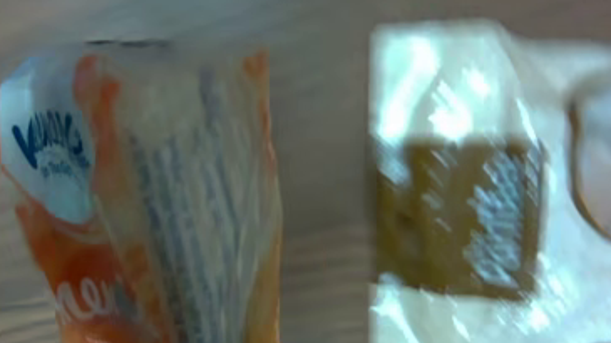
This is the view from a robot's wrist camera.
> Estimate the distance between the camera and the spot at pixel (x=328, y=112). (Unit: centimetres) Return JSON.
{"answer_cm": 24.2}
> Quick one: depth of the spot at pixel (x=461, y=107) in centimetres? Return JSON.
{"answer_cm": 25.2}
> Please determine how far apart the spot at pixel (x=571, y=315) and the spot at pixel (x=590, y=29) are. (Unit: centimetres) Return JSON.
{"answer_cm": 13.2}
> Is it the case that the spot at pixel (x=295, y=117) lies farther from the camera than the spot at pixel (x=571, y=315)? Return JSON.
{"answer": false}
> Estimate the distance between the camera and the spot at pixel (x=593, y=27). (Unit: centimetres) Return JSON.
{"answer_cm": 25.9}
